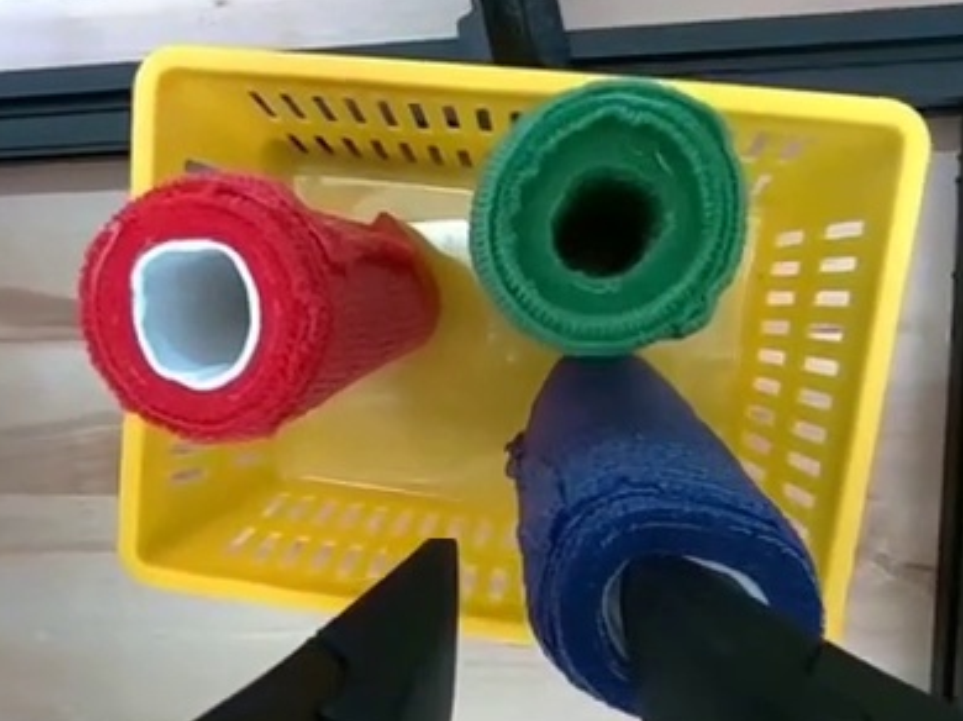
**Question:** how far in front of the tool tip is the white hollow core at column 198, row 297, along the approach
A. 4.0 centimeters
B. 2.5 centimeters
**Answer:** B

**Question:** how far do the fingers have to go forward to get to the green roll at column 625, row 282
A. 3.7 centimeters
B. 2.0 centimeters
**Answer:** B

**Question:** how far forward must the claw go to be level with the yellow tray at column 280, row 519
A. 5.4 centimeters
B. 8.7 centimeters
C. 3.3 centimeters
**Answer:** B

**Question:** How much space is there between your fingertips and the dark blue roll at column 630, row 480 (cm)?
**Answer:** 1.7 centimeters

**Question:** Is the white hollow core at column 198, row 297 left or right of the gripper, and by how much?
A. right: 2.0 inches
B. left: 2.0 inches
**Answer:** B

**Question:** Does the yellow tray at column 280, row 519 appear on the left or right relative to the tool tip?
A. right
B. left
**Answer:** B

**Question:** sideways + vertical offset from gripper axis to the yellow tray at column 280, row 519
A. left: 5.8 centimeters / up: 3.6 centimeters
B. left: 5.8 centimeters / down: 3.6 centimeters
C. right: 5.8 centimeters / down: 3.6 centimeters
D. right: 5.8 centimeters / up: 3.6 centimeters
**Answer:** B

